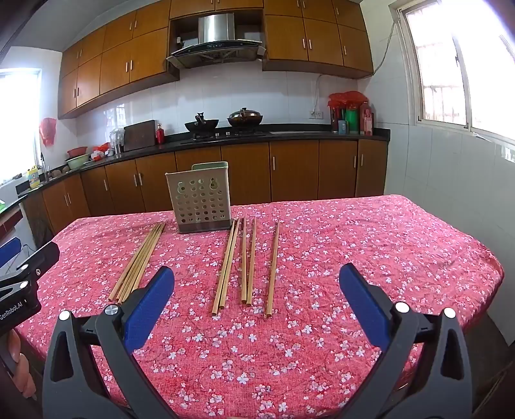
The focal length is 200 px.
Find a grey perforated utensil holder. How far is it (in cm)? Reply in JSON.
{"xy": [199, 191], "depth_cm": 39.7}
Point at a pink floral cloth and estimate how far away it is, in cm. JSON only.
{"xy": [299, 363], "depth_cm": 16.1}
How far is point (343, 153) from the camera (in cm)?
154.0
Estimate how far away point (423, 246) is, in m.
0.306
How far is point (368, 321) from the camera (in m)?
0.067
